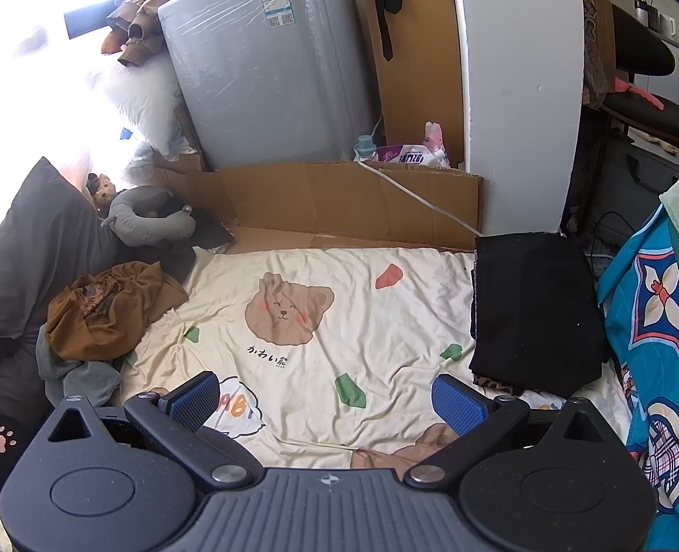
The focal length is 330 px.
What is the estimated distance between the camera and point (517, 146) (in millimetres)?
585

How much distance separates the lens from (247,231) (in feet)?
3.465

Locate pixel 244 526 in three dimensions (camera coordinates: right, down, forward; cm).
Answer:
(-1.5, 3.8, 4.0)

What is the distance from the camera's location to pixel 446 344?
2.005 ft

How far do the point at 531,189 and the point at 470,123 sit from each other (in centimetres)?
19.7

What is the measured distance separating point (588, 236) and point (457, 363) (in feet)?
1.900

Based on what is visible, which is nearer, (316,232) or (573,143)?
(573,143)

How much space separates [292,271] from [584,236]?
809mm

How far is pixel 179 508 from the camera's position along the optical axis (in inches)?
1.63

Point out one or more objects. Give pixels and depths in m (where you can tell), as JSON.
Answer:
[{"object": "blue patterned cloth", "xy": [652, 329]}, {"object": "grey appliance", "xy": [267, 80], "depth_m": 0.725}, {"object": "cardboard wall", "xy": [349, 202], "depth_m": 0.850}, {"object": "folded black garment", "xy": [535, 311], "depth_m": 0.526}]

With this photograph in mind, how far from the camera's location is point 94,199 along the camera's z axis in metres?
0.841

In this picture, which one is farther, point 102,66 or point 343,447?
point 102,66

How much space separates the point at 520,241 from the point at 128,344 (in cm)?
91.4

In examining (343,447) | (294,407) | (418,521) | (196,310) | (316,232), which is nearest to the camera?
(418,521)

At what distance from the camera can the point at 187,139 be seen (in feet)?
2.960

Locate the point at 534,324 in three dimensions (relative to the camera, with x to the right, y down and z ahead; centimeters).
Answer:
(34.2, 8.0, 51.7)

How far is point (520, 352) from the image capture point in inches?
19.95

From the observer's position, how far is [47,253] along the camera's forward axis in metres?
0.662
